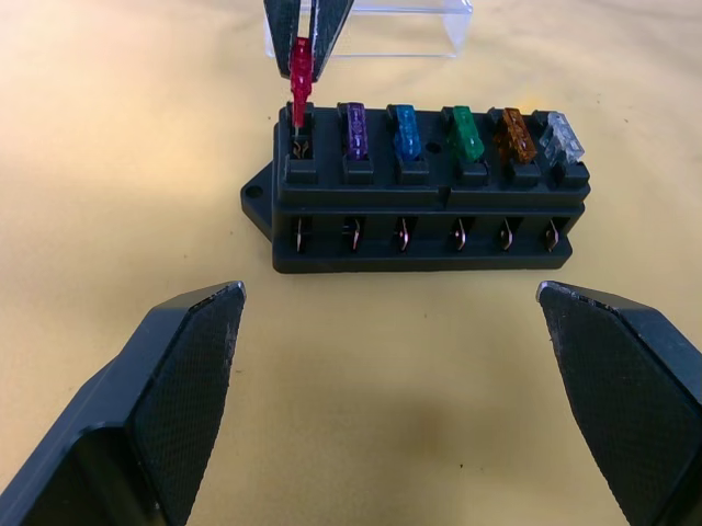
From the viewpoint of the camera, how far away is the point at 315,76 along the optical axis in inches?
4.68

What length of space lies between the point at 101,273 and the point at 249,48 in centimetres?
13.1

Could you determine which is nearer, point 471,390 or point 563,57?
point 471,390

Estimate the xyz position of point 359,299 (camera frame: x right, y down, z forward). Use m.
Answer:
(0.003, 0.012, 0.140)

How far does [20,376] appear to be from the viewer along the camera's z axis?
4.57 inches

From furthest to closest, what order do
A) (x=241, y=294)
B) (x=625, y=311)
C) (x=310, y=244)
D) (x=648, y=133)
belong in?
(x=648, y=133)
(x=310, y=244)
(x=241, y=294)
(x=625, y=311)

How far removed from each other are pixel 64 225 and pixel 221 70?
98mm

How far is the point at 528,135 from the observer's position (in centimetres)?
14.0

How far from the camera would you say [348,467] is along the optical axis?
0.359ft

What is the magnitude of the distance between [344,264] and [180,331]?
0.249ft

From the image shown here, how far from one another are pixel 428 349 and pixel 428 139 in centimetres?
6.6

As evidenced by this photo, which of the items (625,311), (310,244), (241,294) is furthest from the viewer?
(310,244)

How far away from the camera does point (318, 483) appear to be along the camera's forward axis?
107mm

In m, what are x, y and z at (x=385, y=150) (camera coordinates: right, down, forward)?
(0.011, -0.034, 0.137)

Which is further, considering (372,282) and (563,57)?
(563,57)

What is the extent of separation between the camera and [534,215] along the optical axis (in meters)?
0.140

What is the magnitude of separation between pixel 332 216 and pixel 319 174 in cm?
1.2

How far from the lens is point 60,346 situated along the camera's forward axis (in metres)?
0.121

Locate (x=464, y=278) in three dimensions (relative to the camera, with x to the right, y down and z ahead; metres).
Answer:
(0.038, 0.006, 0.148)

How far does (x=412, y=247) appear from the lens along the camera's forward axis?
14.4 cm

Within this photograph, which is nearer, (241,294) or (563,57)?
(241,294)

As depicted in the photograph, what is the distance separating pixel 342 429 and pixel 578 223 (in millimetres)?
118

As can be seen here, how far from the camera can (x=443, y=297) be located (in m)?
0.143
